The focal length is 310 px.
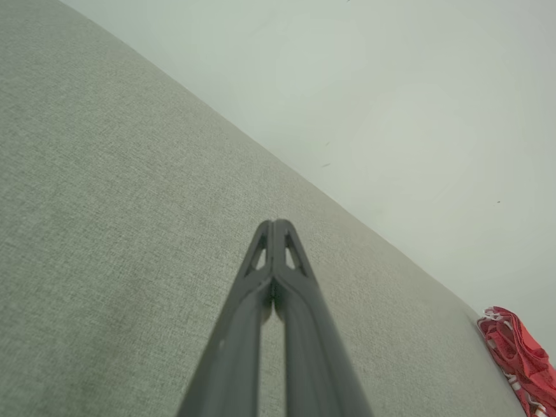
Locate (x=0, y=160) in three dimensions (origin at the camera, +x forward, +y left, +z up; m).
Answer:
(0.159, 0.150, 0.026)

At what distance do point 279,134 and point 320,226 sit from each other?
12.01 inches

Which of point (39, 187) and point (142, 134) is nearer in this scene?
point (39, 187)

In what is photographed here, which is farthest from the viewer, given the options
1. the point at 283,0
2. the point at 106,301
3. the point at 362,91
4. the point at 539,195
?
the point at 539,195

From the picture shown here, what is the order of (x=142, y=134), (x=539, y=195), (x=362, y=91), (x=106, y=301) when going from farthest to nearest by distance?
(x=539, y=195), (x=362, y=91), (x=142, y=134), (x=106, y=301)

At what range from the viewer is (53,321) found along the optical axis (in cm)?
13.3

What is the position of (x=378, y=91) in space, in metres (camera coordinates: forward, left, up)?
(0.565, -0.182, 0.213)

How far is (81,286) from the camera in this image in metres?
0.150

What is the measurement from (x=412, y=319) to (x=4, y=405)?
361 mm

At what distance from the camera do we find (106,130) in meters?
0.226

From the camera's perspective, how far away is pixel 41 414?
0.113m

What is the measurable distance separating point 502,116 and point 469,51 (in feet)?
0.496

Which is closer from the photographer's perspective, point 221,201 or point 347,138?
point 221,201

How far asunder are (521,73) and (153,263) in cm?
69.0

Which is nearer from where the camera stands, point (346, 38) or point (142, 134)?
point (142, 134)

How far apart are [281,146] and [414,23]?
306mm

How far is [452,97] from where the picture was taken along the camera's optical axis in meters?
0.574

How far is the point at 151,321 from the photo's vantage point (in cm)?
16.2

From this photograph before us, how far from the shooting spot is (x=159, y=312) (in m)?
0.167

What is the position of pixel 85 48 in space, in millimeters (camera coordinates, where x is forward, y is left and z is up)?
(289, 189, 156)

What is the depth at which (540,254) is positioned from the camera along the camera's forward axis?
78.6cm

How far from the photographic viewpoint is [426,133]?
24.02 inches

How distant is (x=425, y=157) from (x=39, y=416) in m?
0.680
